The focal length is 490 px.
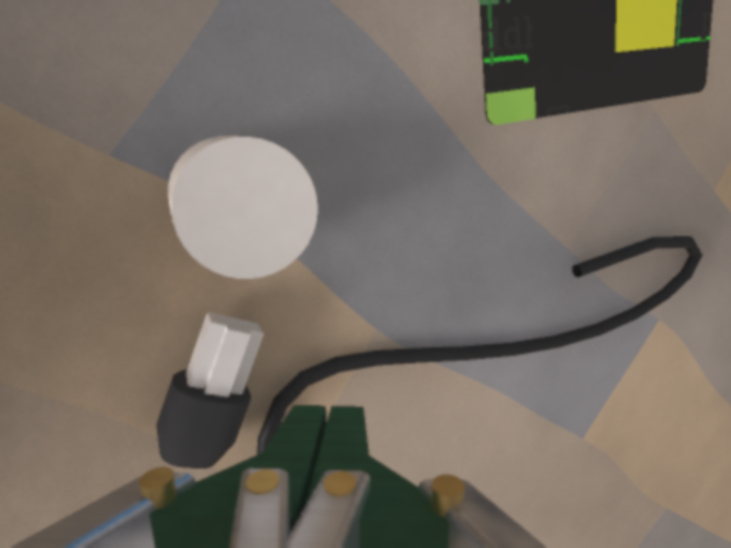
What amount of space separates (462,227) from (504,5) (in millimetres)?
56

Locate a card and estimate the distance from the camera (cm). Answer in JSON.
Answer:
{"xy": [590, 54], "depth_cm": 13.5}

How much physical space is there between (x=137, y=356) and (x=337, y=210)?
55 mm

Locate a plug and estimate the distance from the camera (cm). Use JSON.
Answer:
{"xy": [209, 395], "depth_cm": 10.5}

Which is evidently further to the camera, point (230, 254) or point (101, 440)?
point (101, 440)

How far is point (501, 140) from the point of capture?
13.2 centimetres

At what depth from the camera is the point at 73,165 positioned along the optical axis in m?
0.097

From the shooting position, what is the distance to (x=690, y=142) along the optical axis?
160 mm

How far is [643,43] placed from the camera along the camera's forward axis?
5.54 inches

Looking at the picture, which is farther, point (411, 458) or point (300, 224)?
point (411, 458)

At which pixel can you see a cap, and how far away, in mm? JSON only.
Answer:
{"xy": [242, 206], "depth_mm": 87}

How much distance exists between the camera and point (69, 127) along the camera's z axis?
0.095 meters

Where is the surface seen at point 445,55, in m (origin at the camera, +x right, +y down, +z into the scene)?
(0.020, -0.054, 0.120)

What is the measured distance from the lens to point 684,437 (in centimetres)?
20.3

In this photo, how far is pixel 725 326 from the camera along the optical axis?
0.194m

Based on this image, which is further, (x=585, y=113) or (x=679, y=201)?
(x=679, y=201)

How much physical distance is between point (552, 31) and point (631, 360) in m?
0.118

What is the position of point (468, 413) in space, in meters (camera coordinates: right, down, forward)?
(0.032, 0.043, 0.152)

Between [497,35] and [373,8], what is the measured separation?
0.034 meters

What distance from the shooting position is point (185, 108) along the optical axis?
102 mm
